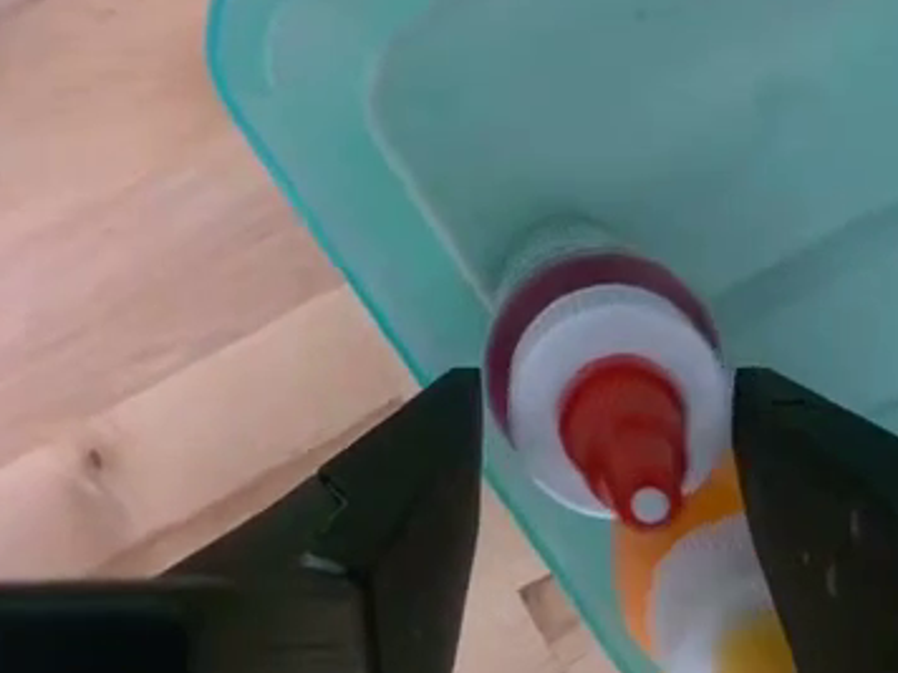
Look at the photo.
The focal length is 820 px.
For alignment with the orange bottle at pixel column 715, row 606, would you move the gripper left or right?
The orange bottle at pixel column 715, row 606? right.

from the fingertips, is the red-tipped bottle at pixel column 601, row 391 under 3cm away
Yes

